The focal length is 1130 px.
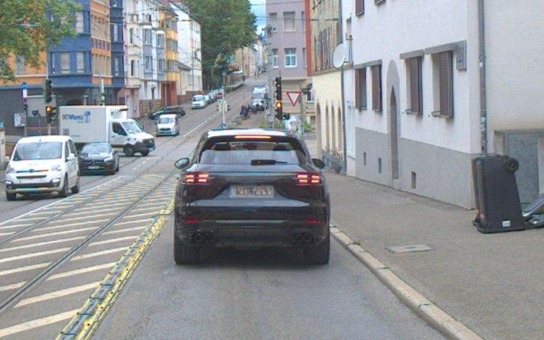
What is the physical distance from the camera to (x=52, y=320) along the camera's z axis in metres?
10.2

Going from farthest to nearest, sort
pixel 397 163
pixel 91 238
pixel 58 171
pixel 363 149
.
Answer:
pixel 363 149 > pixel 58 171 > pixel 397 163 > pixel 91 238

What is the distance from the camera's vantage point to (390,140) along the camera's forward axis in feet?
100

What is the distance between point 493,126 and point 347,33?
2085 centimetres

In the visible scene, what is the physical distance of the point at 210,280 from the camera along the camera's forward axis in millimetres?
13015

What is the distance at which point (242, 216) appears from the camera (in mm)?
13324

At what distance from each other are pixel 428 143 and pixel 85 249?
10395mm

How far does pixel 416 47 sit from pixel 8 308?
16.6 metres

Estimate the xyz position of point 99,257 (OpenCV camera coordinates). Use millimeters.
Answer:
(-2387, 1155, 15716)

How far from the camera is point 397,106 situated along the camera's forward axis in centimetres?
3020

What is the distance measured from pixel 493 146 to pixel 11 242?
8728 mm

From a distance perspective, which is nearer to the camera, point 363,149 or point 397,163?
point 397,163

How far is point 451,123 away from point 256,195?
10.0 m

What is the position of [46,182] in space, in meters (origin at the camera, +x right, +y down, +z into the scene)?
(-6.52, 0.35, 32.74)

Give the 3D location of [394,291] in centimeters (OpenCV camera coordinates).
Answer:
(129, 122, 1203)

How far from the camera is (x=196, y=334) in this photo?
9.32 meters

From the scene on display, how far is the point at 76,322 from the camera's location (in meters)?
9.92

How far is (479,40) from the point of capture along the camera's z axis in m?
20.6

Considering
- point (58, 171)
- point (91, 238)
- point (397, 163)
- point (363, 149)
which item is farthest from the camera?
point (363, 149)

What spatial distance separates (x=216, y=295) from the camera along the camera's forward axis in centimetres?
1155

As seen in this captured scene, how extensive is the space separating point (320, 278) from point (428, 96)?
12.3 m

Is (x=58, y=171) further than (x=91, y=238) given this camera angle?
Yes
